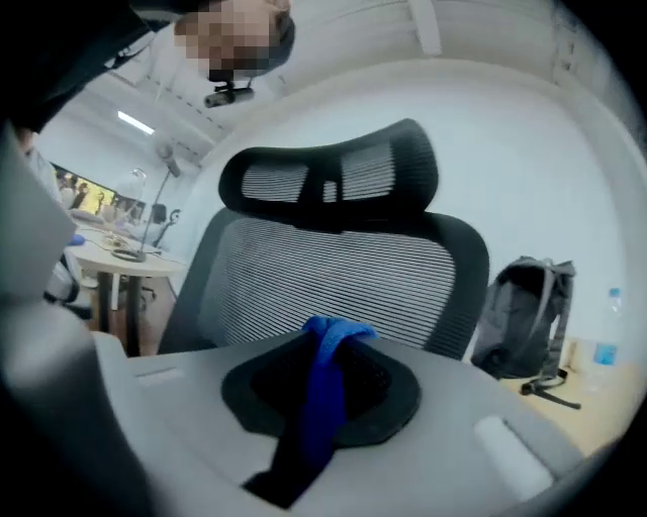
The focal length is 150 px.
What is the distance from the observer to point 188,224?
6.309ft

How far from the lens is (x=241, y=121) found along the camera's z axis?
74.29 inches

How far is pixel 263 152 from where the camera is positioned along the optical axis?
0.256 metres

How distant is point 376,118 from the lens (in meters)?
0.705

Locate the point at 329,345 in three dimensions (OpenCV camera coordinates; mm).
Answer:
(2, 58, 88)

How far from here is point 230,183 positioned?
0.255 metres

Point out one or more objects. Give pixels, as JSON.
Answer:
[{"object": "headrest", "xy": [329, 178]}, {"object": "folded blue cloth", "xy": [321, 389]}]

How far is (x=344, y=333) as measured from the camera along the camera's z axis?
0.300ft

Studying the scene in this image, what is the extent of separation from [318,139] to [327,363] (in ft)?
3.799

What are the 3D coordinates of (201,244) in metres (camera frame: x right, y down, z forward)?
(-0.279, -0.022, 0.289)

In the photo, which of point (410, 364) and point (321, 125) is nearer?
point (410, 364)

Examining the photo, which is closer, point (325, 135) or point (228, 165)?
point (228, 165)

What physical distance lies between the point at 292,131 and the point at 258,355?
1485 millimetres

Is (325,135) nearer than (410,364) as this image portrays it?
No

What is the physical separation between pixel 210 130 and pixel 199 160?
110.2 centimetres

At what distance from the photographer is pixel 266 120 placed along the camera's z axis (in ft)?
4.566

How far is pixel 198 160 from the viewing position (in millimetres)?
2590

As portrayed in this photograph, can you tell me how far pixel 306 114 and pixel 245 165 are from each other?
1291mm
